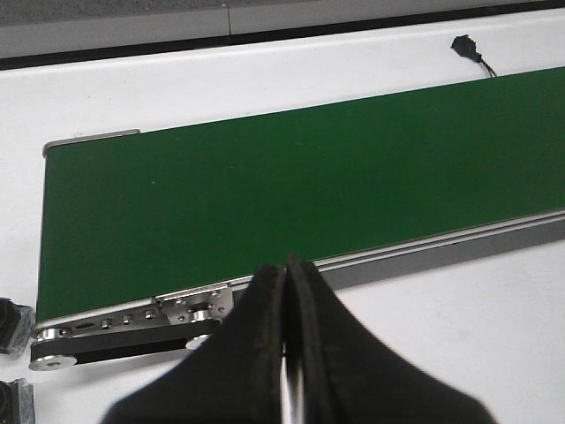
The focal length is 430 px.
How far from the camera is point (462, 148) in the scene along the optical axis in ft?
1.236

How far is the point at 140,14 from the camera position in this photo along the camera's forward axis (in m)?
0.486

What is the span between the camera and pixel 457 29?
1.887 ft

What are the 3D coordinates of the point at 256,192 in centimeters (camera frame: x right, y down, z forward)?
(-2.2, 0.0, 34.7)

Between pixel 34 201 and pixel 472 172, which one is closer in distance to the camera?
pixel 472 172

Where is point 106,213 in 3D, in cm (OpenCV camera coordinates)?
(-13.5, 1.6, 33.1)

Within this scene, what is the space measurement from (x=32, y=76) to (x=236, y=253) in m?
0.358

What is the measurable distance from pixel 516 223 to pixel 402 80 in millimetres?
240

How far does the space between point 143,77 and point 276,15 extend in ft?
0.576

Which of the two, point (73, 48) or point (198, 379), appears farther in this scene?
point (73, 48)

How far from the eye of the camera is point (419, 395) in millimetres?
60

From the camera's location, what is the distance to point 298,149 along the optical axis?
1.217 ft

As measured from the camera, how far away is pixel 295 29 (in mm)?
552

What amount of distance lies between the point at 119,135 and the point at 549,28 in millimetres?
567

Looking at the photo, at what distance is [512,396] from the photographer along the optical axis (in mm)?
333

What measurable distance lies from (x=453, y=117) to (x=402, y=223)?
0.421 feet

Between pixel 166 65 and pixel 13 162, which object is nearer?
pixel 13 162

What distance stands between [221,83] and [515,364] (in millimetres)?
401

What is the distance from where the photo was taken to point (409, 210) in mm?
341

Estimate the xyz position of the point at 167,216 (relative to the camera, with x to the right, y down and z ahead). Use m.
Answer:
(-0.089, 0.019, 0.331)

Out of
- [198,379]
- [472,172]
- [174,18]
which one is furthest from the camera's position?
[174,18]

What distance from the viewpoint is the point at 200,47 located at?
0.539 metres

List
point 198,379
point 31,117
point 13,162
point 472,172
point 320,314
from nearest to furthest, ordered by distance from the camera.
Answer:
point 198,379, point 320,314, point 472,172, point 13,162, point 31,117
